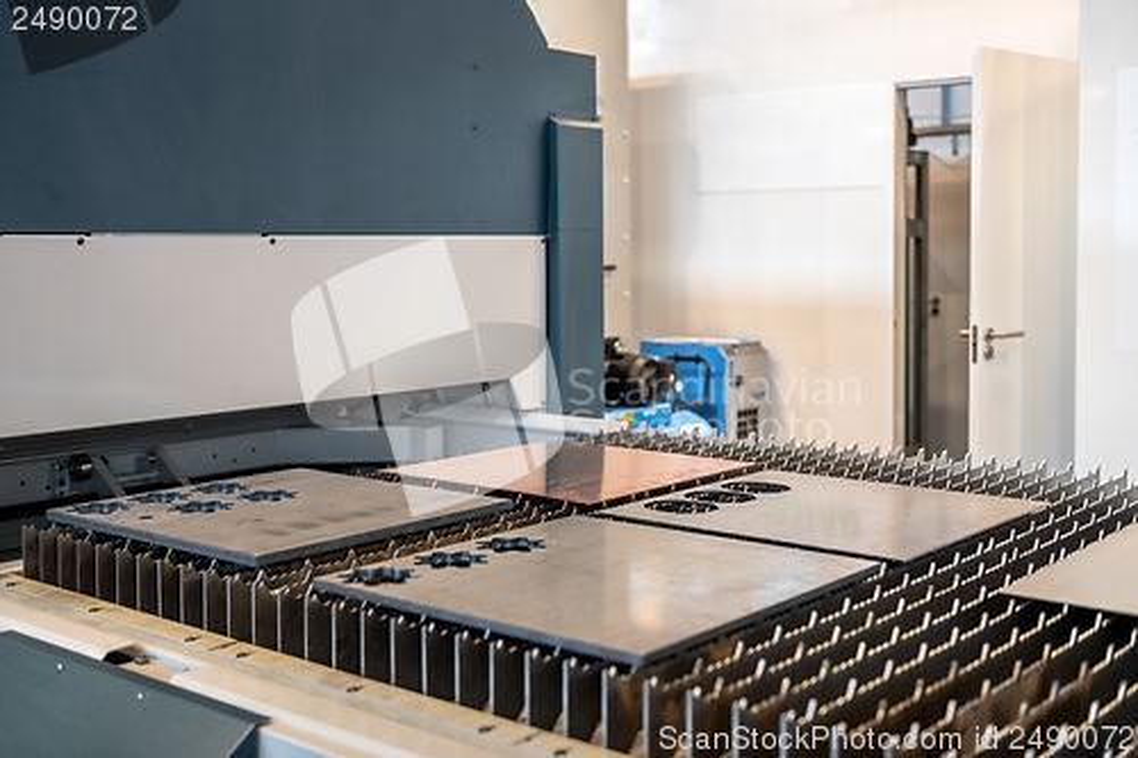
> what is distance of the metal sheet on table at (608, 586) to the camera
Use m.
4.34 meters
